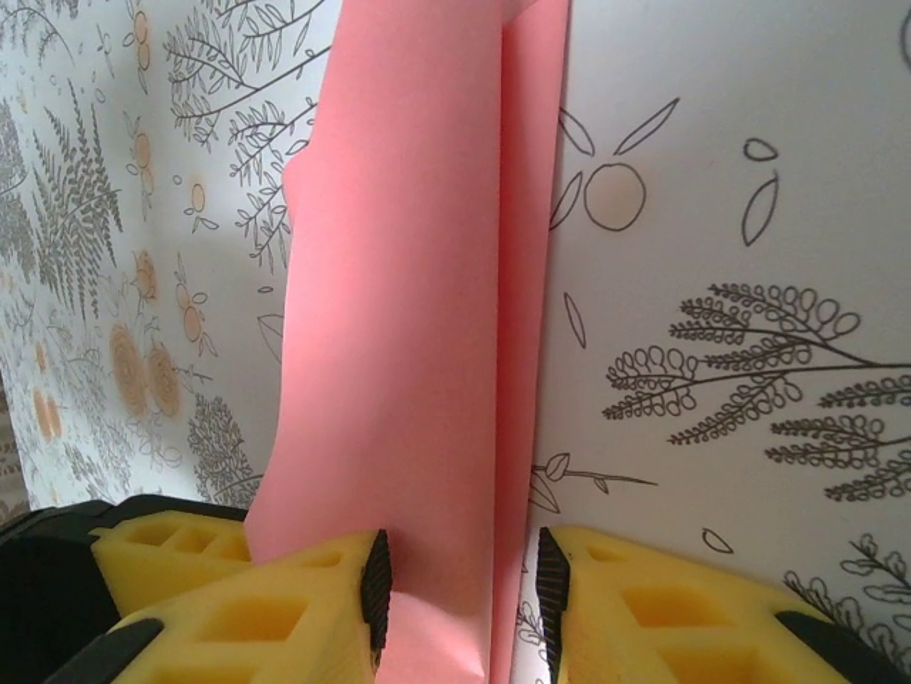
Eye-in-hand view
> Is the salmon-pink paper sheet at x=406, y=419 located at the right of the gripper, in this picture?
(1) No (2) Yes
(1) No
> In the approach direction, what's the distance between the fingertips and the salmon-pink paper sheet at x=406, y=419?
0.012 m
